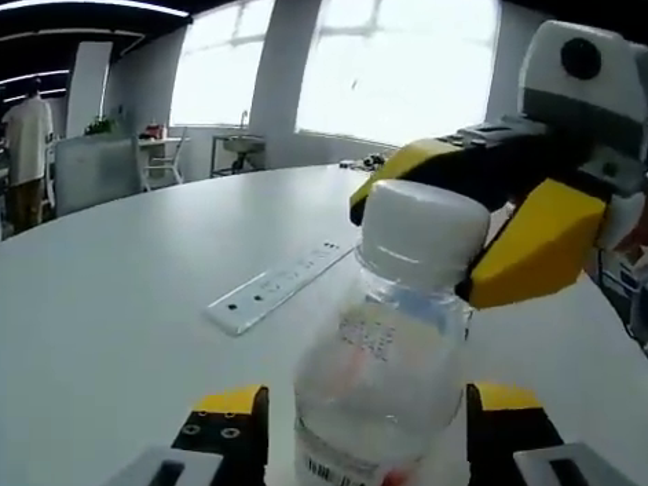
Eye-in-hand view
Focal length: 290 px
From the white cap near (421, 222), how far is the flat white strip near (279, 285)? about 29.9 cm
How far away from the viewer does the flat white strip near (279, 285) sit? about 35.3 cm
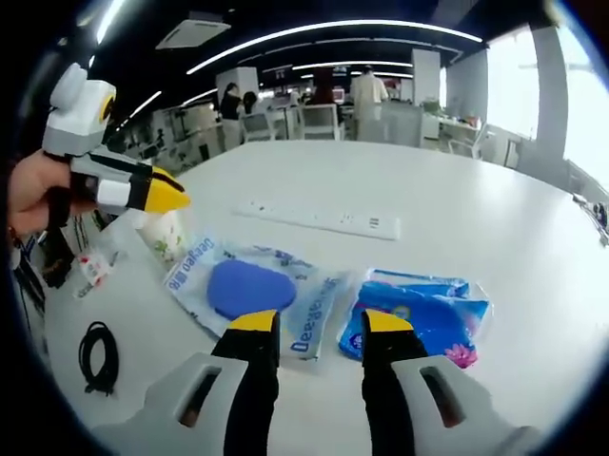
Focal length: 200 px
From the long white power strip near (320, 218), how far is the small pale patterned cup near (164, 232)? about 23.6 cm
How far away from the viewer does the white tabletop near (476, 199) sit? about 34.2 cm
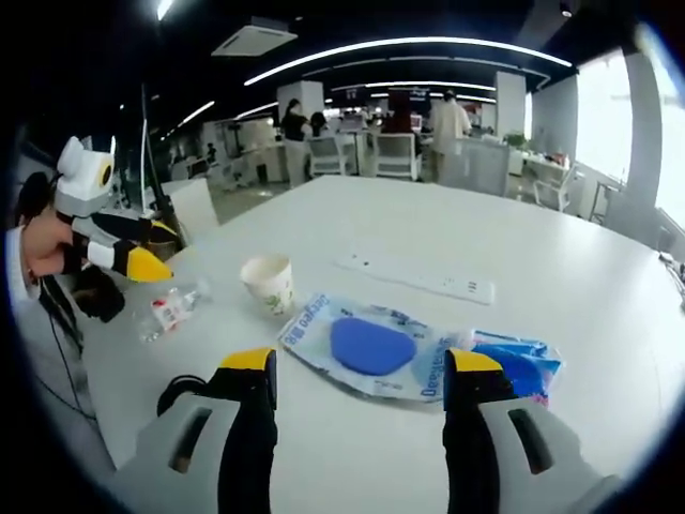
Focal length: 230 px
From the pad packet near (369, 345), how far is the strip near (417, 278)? about 16.1 cm
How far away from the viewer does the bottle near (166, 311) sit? about 26.5 cm
